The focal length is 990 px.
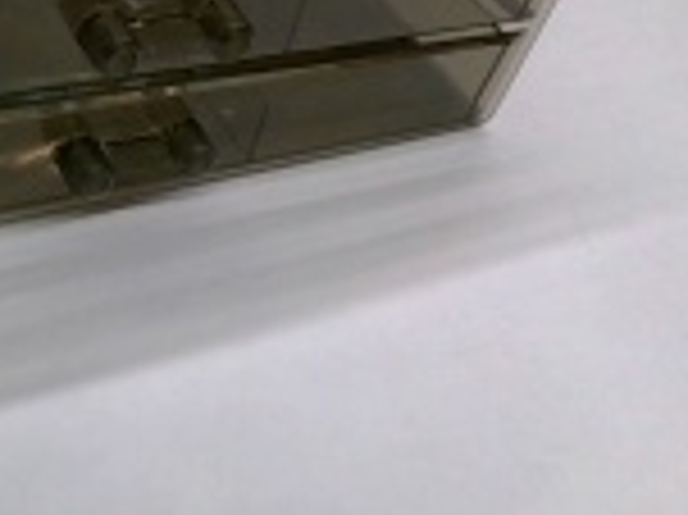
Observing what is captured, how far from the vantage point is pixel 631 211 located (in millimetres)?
281

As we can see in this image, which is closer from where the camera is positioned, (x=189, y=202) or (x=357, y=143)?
(x=189, y=202)

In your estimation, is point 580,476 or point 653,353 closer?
point 580,476

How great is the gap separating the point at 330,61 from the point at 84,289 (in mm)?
78

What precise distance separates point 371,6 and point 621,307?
0.320 ft

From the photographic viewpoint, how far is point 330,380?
209mm

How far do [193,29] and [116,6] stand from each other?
1.7cm

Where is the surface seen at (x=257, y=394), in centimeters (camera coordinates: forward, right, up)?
(20.1, -1.8, -2.8)

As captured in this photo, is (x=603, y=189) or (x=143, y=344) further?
(x=603, y=189)

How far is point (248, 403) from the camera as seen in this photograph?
199mm

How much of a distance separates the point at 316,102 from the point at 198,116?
0.111 feet

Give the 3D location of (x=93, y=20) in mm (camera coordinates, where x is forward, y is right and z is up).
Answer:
(181, -47, 45)

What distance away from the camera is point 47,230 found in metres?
0.213

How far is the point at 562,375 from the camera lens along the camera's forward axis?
232mm

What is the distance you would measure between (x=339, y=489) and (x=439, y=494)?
0.021 meters

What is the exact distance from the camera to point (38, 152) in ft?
0.661

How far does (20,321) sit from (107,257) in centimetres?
2.5

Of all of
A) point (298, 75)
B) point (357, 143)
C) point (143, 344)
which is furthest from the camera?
point (357, 143)

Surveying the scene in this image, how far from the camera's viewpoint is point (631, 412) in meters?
0.232

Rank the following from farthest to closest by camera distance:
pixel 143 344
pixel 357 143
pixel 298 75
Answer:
pixel 357 143
pixel 298 75
pixel 143 344

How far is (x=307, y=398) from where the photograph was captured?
0.671ft

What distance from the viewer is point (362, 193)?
9.78 inches

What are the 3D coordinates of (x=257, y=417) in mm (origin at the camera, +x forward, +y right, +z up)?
(198, -18, -32)
